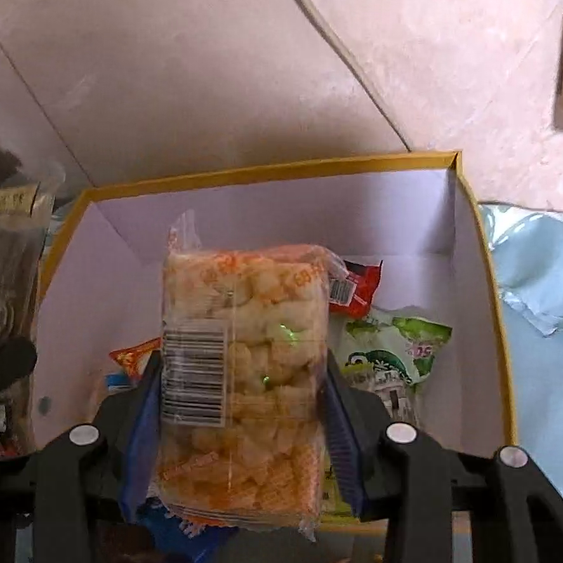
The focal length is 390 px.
- In the photo, does the light blue cloth at pixel (560, 280) lie right or left of the small orange snack at pixel (243, 337)?
- right
- hey, quick one: if someone slid the light blue cloth at pixel (560, 280) over to the small orange snack at pixel (243, 337), would it be getting closer to the camera or farther from it?
- closer
- Hey, can you tell me if the small orange snack at pixel (243, 337) is wider than 80 mm?
- no
